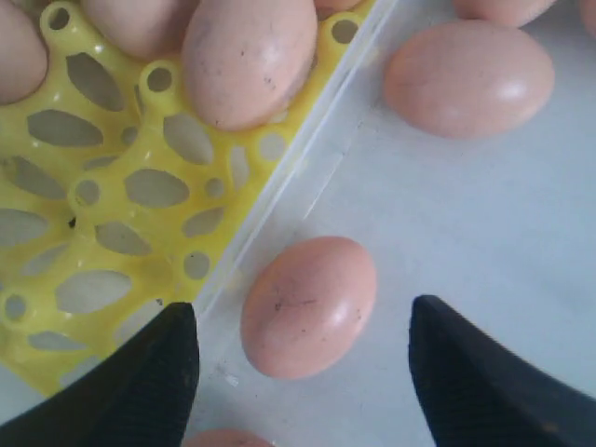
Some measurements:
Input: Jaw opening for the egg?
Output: 43 millimetres
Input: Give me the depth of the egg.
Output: 156 millimetres
